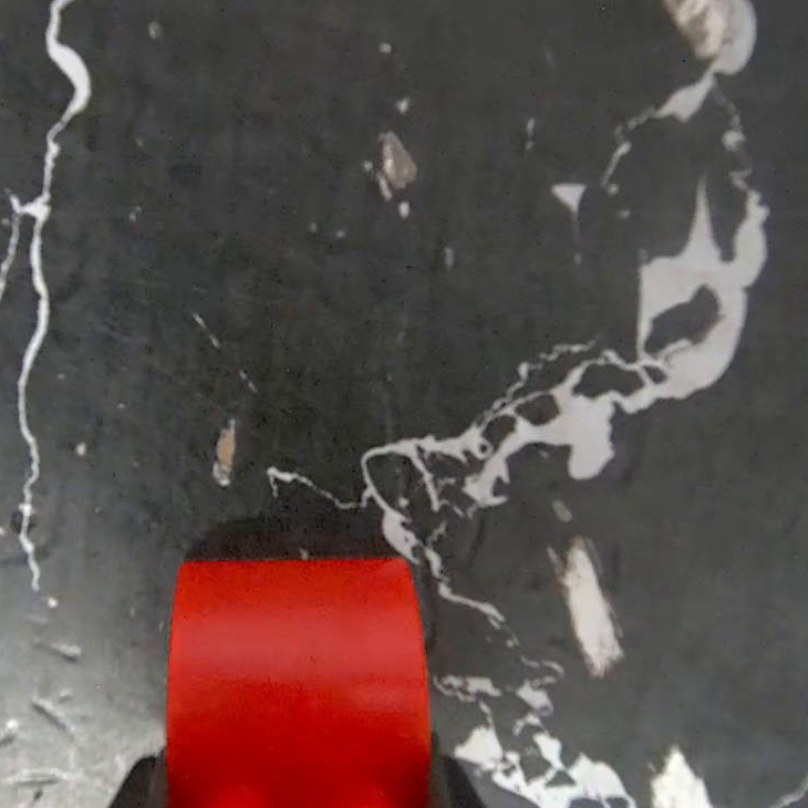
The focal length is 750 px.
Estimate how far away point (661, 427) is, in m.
0.10
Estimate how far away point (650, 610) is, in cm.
10.9
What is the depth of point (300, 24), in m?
0.10
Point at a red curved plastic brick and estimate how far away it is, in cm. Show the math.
Location: (300, 671)
Edge pixels: (170, 792), (426, 790)
Size in the image = √((426 - 170)² + (792 - 790)²) = 256 px
True size ≈ 3.0 cm
Depth = focal length × true size / size in the image = 750 × 3.0 / 256 = 8.8 cm
